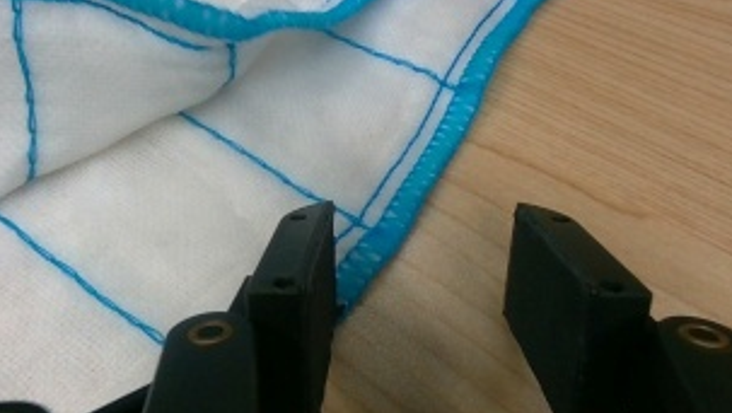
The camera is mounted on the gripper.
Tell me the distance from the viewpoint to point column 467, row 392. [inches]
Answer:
4.0
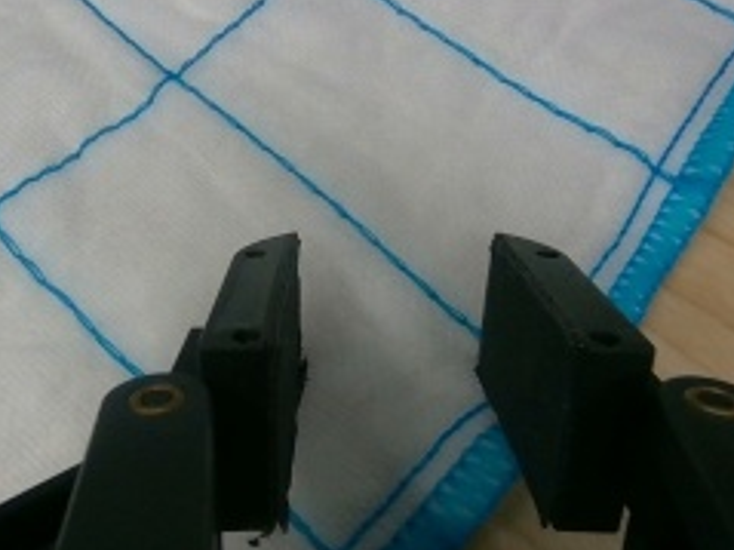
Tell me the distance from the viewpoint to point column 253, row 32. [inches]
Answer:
5.8
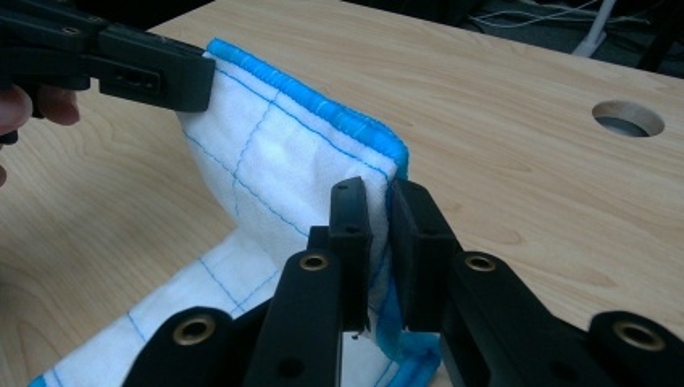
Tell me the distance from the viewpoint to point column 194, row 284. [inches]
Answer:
8.4
